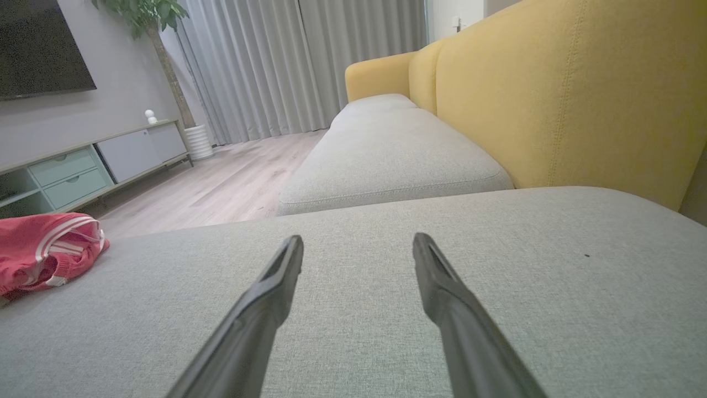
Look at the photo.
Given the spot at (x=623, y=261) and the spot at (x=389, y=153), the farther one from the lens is the spot at (x=389, y=153).
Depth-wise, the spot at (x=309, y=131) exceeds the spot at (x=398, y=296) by 351.7 cm.
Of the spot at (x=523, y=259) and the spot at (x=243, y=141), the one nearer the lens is the spot at (x=523, y=259).
